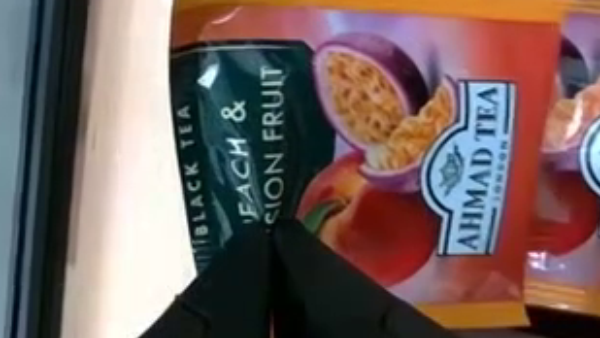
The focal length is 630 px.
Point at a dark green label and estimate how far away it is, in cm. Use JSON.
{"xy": [257, 136], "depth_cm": 10.5}
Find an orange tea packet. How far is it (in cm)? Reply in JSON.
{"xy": [360, 86], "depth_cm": 10.7}
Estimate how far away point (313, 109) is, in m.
0.106
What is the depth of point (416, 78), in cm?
10.9
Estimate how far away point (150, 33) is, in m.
0.272
